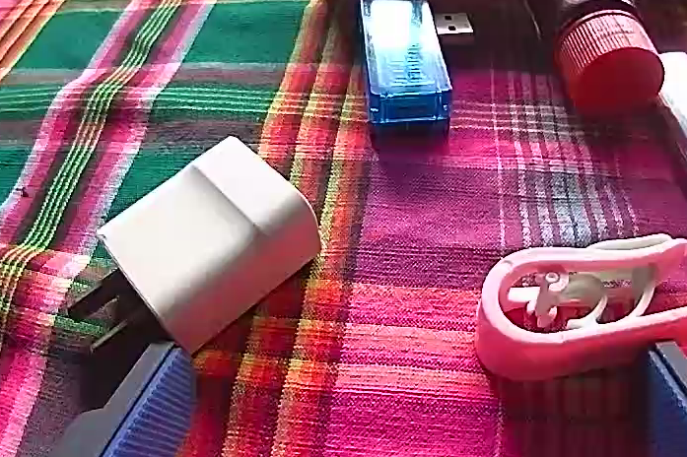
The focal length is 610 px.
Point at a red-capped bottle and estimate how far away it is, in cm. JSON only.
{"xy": [594, 29], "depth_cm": 15.4}
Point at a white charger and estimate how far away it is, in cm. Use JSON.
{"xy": [215, 245], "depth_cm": 11.9}
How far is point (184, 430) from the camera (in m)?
0.10
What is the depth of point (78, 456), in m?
0.07
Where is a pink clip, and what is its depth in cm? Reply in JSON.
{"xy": [584, 309], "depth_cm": 11.5}
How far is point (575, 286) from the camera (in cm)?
11.7
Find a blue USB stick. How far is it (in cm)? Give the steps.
Position in the image: (404, 73)
Edges: (364, 65), (444, 57)
Size in the image = √((444 - 364)² + (65 - 57)²) = 80 px
Real size ≈ 2.2 cm
Depth = focal length · real size / size in the image = 610 · 2.2 / 80 = 16.8 cm
